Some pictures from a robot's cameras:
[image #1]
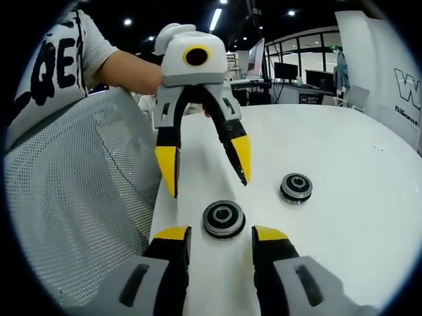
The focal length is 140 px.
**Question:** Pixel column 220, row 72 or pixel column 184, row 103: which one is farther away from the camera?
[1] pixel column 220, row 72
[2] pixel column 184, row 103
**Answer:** [2] pixel column 184, row 103

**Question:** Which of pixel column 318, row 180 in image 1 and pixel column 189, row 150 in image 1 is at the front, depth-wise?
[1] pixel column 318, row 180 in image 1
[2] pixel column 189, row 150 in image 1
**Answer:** [1] pixel column 318, row 180 in image 1

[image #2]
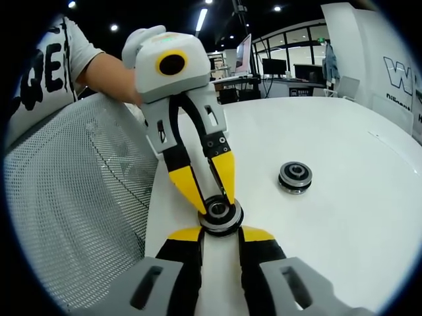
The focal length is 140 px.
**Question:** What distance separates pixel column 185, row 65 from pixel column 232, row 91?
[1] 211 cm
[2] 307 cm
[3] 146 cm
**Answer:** [2] 307 cm

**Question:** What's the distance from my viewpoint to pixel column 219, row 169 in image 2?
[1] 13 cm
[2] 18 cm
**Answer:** [1] 13 cm

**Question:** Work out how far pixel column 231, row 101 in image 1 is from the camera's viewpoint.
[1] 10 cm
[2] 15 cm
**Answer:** [2] 15 cm

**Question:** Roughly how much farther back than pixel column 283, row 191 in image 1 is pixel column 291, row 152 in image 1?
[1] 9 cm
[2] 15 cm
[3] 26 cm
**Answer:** [1] 9 cm

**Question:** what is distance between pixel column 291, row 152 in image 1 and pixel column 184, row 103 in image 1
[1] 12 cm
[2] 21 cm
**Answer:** [2] 21 cm

